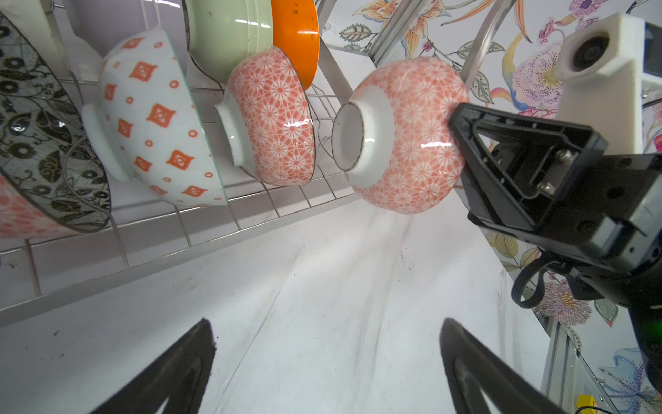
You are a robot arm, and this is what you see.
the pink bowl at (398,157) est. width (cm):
8.6
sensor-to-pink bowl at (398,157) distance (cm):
15.0
